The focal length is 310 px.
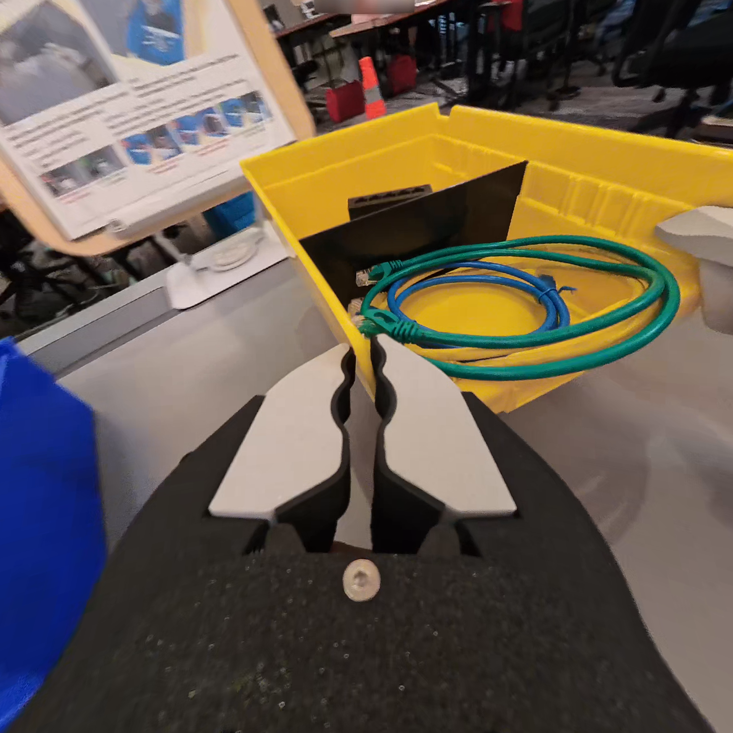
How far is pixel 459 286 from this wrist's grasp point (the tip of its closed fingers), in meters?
0.161

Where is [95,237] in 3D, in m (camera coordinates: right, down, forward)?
(-0.305, -0.145, 0.345)

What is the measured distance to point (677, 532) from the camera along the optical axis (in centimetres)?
17.2

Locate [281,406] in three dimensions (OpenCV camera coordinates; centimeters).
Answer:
(-2.5, 1.2, 9.0)

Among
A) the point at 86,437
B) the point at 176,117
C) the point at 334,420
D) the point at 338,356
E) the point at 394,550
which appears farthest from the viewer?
the point at 176,117

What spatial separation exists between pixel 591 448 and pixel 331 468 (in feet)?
0.704

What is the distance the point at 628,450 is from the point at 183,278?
0.607 m

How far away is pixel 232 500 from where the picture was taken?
0.065 m

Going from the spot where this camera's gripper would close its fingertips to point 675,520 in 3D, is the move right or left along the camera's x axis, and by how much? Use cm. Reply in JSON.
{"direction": "right", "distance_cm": 17.7}

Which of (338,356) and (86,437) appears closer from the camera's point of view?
(338,356)

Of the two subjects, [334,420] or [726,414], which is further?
[726,414]

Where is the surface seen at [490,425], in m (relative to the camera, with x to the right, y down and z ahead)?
(0.033, 0.016, 0.083)

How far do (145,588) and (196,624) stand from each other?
1.4 centimetres

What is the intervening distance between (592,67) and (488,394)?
4261 mm

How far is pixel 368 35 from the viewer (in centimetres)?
213.0

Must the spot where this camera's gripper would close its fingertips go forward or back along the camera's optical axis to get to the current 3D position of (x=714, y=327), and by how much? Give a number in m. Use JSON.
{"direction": "forward", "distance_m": 0.023}

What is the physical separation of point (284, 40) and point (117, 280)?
3131 mm

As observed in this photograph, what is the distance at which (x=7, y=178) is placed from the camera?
313 mm

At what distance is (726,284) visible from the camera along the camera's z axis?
0.153 m

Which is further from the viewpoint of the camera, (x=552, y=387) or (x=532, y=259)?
(x=532, y=259)

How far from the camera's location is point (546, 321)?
19.9 centimetres

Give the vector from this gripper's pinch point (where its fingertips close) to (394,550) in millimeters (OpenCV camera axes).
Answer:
(19, 127, 53)

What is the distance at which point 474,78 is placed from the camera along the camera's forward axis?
2.730 m

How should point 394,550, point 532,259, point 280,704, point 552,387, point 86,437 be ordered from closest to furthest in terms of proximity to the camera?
1. point 280,704
2. point 552,387
3. point 394,550
4. point 532,259
5. point 86,437

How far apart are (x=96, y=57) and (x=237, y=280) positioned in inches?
9.97

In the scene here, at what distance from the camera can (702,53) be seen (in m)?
1.196

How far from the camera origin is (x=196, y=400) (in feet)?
1.073
